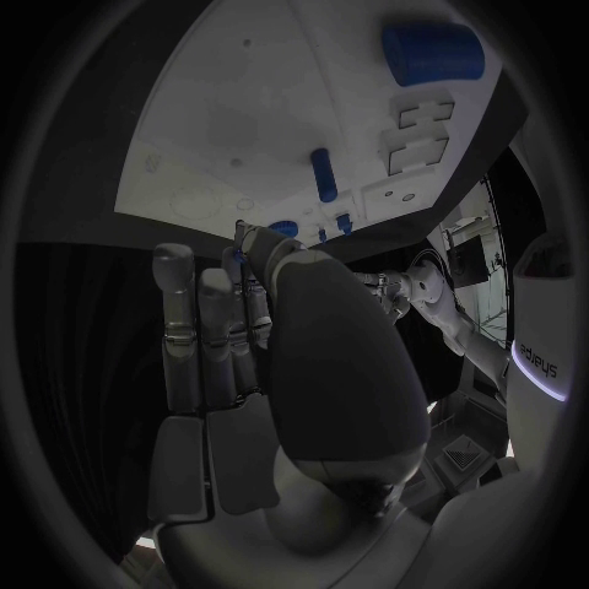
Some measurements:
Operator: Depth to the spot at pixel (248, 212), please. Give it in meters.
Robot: The spot at pixel (248, 212) has a depth from the camera of 0.214 m.
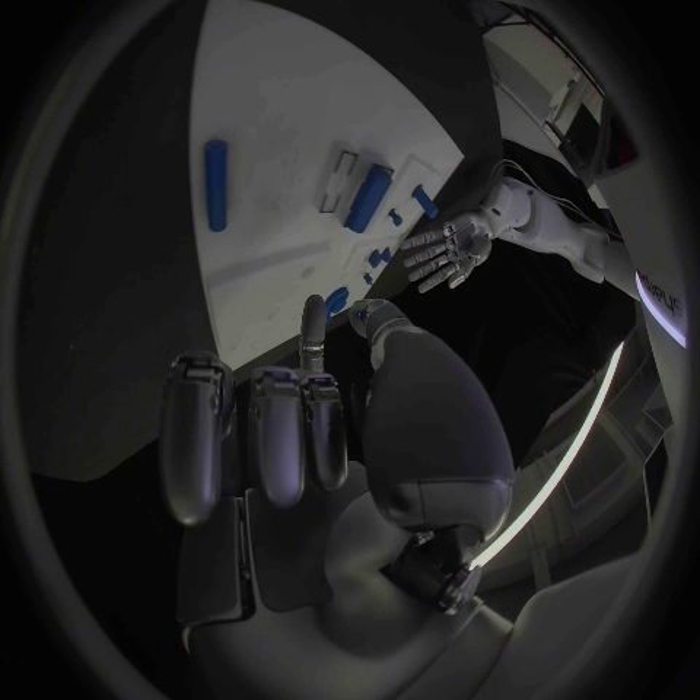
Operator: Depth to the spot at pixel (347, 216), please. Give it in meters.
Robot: The spot at pixel (347, 216) has a depth from the camera of 0.197 m.
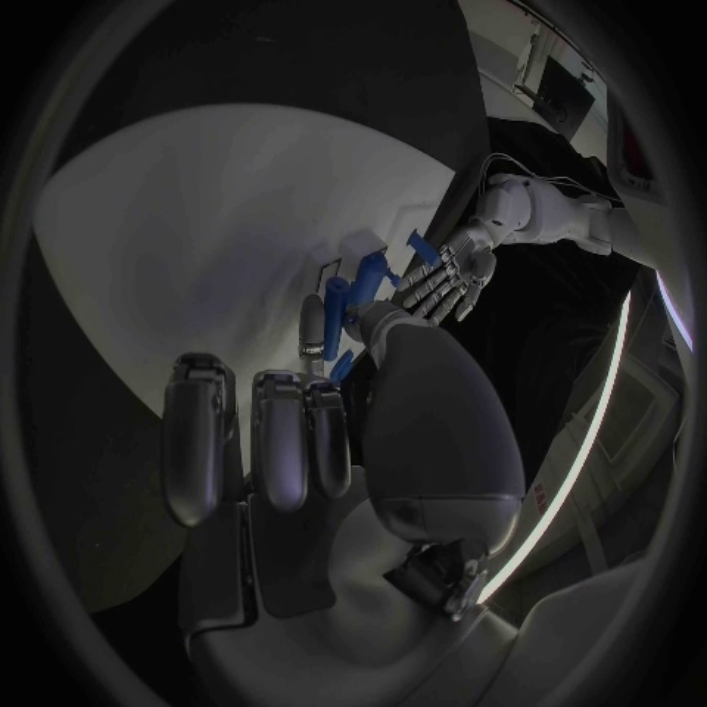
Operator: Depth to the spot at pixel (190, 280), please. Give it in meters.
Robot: The spot at pixel (190, 280) has a depth from the camera of 0.061 m.
